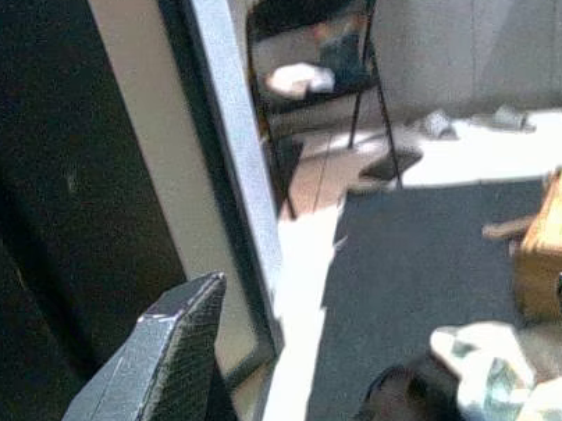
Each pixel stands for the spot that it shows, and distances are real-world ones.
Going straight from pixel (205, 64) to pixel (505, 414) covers 74.0 cm.
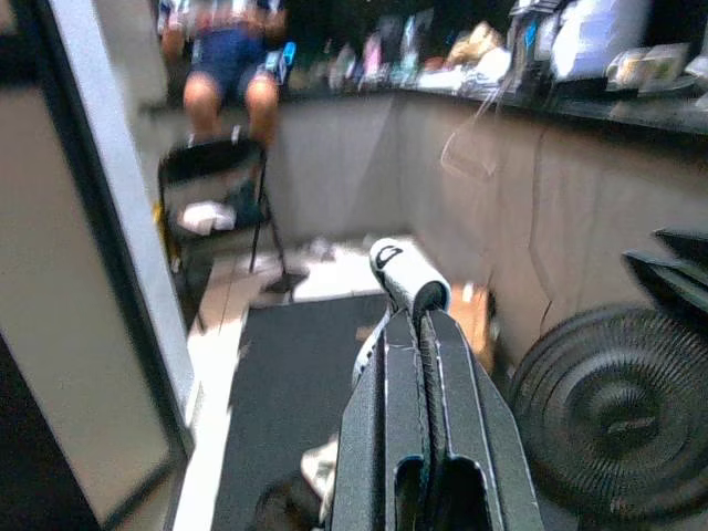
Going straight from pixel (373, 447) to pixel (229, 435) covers 121.9 cm.
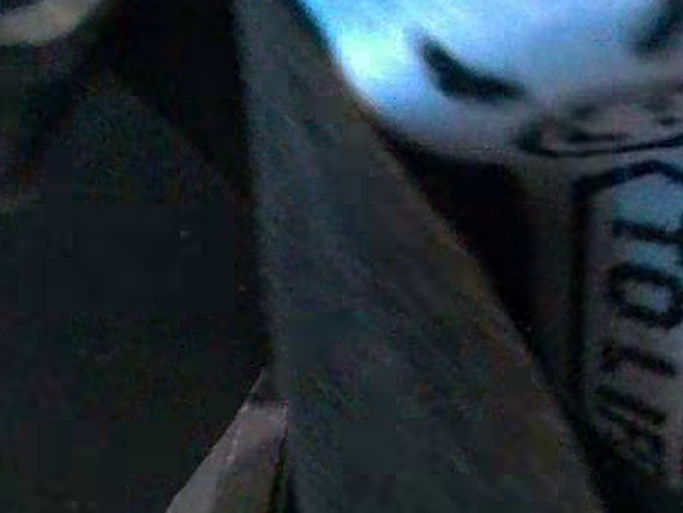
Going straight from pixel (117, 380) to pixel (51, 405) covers 2.6 cm.
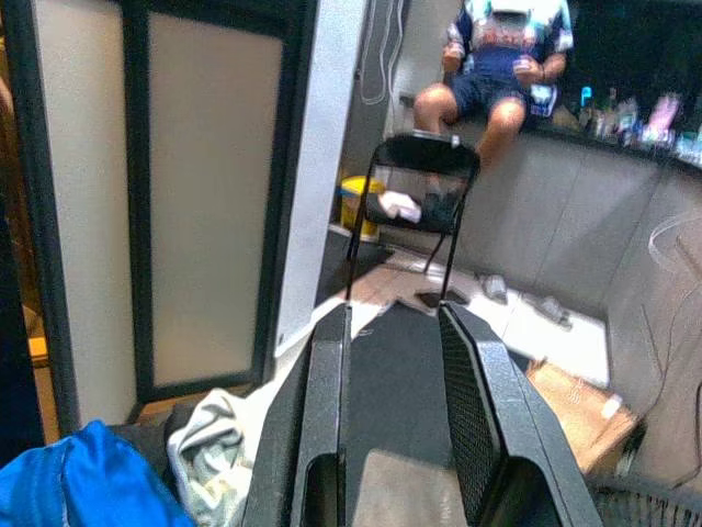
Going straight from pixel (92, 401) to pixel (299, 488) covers 100.9 cm.
